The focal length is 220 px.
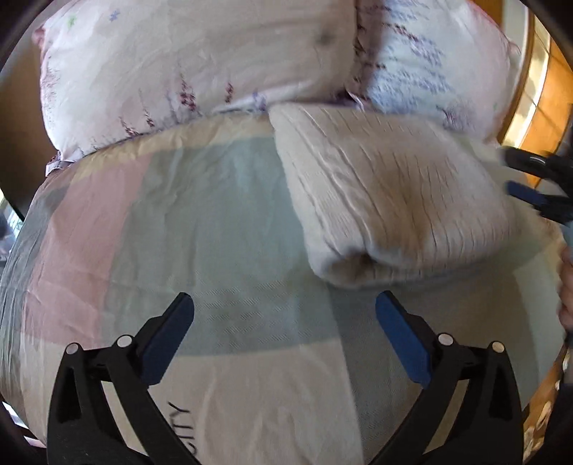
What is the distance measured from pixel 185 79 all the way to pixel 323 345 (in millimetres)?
298

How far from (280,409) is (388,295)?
0.089 m

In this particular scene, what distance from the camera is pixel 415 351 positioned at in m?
0.064

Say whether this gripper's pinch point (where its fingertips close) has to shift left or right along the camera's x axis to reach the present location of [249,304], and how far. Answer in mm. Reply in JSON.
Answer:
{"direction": "left", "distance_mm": 24}

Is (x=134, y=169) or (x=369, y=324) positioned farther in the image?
(x=134, y=169)

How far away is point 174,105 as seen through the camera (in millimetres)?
217

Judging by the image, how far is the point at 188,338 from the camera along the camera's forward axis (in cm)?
11.8

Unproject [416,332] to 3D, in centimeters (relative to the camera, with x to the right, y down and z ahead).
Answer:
(5.1, 3.9, 6.9)

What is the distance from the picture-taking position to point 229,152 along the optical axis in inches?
8.31

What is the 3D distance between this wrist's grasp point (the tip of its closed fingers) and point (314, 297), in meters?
0.023

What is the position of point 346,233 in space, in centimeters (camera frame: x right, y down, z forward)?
(3.0, 0.0, 10.7)

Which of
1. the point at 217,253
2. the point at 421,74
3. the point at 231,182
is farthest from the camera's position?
the point at 421,74

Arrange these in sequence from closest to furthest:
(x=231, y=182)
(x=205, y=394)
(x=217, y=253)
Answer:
1. (x=205, y=394)
2. (x=217, y=253)
3. (x=231, y=182)

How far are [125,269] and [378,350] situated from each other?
198 mm

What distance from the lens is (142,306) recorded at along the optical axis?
0.420 ft

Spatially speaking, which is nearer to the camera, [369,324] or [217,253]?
[369,324]

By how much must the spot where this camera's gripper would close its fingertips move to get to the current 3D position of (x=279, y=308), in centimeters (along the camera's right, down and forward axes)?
(-0.4, 1.4, 0.4)

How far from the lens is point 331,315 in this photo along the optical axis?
134 mm

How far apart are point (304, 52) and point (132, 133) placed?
0.830ft

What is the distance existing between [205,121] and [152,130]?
0.257ft

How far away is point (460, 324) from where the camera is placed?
125mm

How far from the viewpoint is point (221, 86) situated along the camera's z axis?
0.710 feet

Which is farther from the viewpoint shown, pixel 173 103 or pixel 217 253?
pixel 173 103

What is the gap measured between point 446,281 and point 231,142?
0.252 metres

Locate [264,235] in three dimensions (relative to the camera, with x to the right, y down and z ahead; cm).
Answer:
(-1.6, 0.2, 16.4)

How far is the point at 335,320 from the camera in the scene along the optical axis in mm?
132

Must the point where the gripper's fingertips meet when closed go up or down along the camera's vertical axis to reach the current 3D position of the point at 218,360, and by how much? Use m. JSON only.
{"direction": "down", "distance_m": 0.042}
